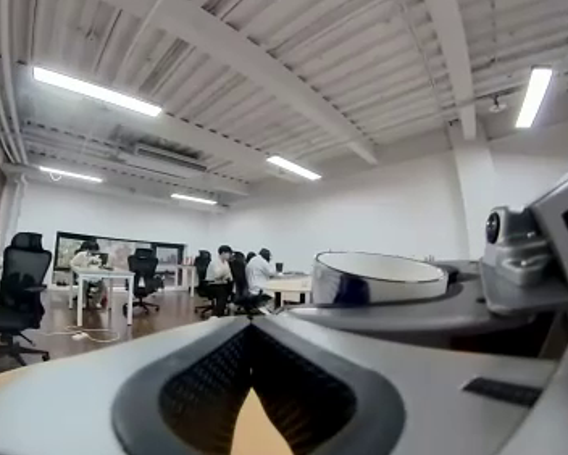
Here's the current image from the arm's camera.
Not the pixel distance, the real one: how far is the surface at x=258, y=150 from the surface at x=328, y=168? The straight-line distance between the surface at x=258, y=150 and the surface at x=328, y=168 is 1.32 metres.
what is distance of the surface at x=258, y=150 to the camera From the lens, the surface at x=258, y=150 is about 3.85 metres away.
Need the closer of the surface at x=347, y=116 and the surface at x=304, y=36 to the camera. Between the surface at x=304, y=36 and the surface at x=347, y=116, the nearer to the camera turns out to be the surface at x=304, y=36.
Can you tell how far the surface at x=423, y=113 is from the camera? The distance between the lens and the surface at x=423, y=113 is 2.90 metres.
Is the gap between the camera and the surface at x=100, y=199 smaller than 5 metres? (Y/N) Y
